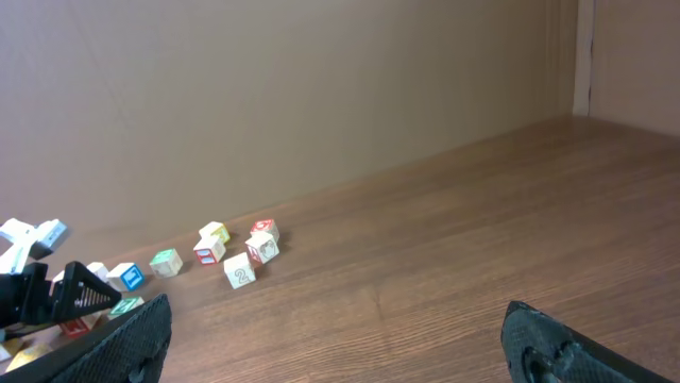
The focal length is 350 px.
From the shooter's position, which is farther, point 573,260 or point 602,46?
point 602,46

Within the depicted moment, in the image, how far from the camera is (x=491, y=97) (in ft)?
2.032

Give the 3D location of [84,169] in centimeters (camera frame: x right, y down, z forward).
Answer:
(-41.3, -3.4, 55.9)

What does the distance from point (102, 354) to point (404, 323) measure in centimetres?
28.9

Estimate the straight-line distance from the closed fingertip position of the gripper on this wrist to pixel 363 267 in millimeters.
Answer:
319

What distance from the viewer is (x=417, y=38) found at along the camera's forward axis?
0.558 meters

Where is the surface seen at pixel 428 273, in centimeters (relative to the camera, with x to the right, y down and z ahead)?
(9.9, 8.9, 37.0)

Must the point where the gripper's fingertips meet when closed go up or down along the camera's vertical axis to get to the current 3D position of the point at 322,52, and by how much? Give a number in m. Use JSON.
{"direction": "up", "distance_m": 0.252}

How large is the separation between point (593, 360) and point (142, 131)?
2.020 ft

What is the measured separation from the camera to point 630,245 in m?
0.331

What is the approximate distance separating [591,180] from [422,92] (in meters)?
0.284

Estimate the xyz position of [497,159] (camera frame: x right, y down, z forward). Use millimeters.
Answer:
(263, -52, 560)

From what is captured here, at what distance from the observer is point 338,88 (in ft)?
1.870

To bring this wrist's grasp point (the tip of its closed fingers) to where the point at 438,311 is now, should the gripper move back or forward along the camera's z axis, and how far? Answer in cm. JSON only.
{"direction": "forward", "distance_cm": 22.8}

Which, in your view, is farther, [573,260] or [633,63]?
[633,63]

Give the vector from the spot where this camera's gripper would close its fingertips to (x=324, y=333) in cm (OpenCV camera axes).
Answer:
(-1.2, 10.4, 24.1)

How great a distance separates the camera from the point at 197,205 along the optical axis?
0.616 m

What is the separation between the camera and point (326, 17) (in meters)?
0.524

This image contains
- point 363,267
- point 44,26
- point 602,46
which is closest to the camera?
point 363,267

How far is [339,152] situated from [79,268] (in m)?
0.406

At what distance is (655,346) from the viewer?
245 mm

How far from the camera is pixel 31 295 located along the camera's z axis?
1.155 ft

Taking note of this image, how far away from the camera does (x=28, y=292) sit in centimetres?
35.3

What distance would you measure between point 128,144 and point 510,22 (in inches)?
26.04

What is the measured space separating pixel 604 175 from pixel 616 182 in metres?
0.023

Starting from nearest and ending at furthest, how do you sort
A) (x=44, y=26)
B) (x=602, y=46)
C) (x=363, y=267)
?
(x=363, y=267) < (x=44, y=26) < (x=602, y=46)

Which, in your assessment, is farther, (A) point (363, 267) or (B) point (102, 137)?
(B) point (102, 137)
